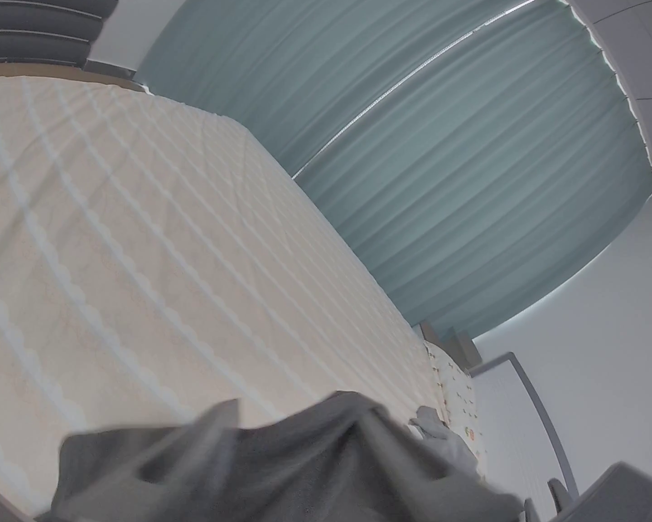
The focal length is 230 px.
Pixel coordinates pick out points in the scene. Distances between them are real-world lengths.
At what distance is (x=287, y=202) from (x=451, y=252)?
1132 millimetres

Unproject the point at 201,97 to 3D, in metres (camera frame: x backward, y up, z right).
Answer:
(-1.333, 1.172, -0.824)

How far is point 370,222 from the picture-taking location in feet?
4.832

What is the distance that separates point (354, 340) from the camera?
0.601 metres

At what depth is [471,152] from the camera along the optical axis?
1230 mm

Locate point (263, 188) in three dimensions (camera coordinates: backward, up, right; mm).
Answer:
(-727, 234, -197)

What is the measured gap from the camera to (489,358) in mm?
1352

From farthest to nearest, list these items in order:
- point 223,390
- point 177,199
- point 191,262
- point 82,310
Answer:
point 177,199, point 191,262, point 223,390, point 82,310

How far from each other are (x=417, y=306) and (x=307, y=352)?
139.2cm

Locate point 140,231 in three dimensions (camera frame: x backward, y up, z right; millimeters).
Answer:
(-266, 48, -255)

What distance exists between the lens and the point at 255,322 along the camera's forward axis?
1.159 feet

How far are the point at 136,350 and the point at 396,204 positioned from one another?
1446 millimetres

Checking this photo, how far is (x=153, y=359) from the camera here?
190mm

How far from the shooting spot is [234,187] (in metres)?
0.569

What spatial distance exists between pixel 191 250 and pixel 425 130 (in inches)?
55.43

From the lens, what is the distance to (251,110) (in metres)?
1.335

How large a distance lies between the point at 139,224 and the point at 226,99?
1.525m

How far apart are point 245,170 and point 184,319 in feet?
1.945

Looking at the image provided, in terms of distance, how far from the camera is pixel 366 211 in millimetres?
1456

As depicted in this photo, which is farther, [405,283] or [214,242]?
[405,283]

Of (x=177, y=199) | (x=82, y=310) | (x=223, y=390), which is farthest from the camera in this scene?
(x=177, y=199)

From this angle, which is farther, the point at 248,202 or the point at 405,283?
the point at 405,283

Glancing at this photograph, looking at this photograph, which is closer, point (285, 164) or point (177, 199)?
point (177, 199)
